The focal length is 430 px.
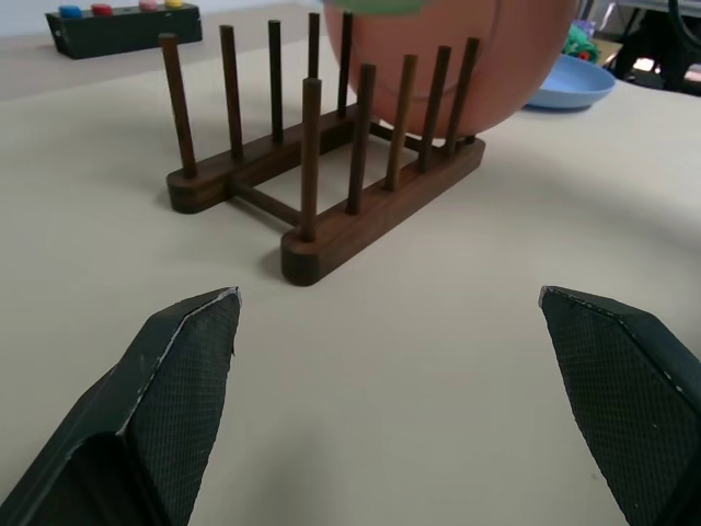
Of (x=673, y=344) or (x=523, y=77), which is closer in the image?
(x=673, y=344)

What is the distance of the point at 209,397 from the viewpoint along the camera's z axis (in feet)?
0.27

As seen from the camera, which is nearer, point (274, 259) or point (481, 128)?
point (274, 259)

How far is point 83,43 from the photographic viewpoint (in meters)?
0.49

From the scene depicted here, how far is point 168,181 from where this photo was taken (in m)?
0.26

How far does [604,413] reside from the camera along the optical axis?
7.8cm

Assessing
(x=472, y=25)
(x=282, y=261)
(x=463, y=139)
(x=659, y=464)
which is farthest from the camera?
(x=463, y=139)

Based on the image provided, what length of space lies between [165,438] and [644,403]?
0.07 metres

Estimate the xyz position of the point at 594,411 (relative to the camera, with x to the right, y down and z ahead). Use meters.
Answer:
(0.046, 0.028, 0.081)

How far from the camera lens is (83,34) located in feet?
1.60

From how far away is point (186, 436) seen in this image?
0.232 ft

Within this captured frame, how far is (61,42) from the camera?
486 mm

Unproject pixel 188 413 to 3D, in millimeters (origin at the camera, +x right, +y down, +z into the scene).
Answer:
(-27, 25, 72)

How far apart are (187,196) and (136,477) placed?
0.737 ft

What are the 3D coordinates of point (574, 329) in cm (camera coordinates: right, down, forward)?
(4.6, 1.3, 8.9)

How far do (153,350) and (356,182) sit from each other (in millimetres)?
183

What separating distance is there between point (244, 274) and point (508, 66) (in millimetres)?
208

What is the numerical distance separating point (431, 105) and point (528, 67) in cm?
6.5

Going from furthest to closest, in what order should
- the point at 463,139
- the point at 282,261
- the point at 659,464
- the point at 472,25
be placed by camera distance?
the point at 463,139, the point at 472,25, the point at 282,261, the point at 659,464

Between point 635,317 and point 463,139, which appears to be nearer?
point 635,317

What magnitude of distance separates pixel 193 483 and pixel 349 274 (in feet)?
0.55

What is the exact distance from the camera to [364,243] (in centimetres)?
25.2

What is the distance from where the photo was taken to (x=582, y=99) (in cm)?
48.6
